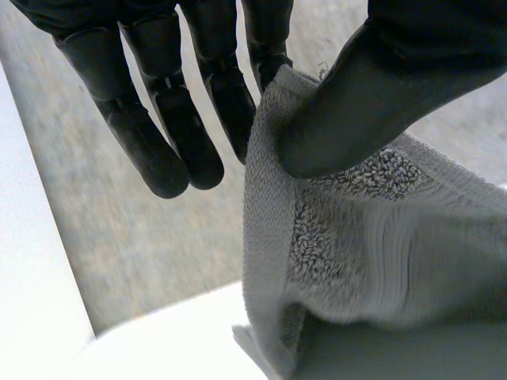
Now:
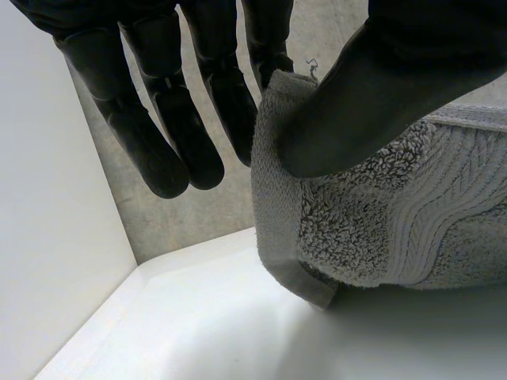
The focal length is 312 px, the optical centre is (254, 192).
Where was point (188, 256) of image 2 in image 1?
[151, 325]
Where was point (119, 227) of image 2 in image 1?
[75, 295]
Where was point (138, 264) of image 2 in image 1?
[95, 333]
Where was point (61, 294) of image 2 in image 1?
out of view
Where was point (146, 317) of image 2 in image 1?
out of view
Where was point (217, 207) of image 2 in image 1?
[184, 266]
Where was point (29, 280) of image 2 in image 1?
out of view
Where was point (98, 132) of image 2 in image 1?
[55, 192]
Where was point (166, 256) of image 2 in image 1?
[127, 325]
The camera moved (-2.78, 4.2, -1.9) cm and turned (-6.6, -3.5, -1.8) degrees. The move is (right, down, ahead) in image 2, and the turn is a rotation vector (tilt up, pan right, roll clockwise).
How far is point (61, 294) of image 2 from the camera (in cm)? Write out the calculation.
Same point in image 1: out of view, so can't triangulate
Depth by eye ~ 40.2 cm
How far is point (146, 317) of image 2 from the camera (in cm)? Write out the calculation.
Same point in image 1: out of view, so can't triangulate
Depth by eye ~ 39.4 cm
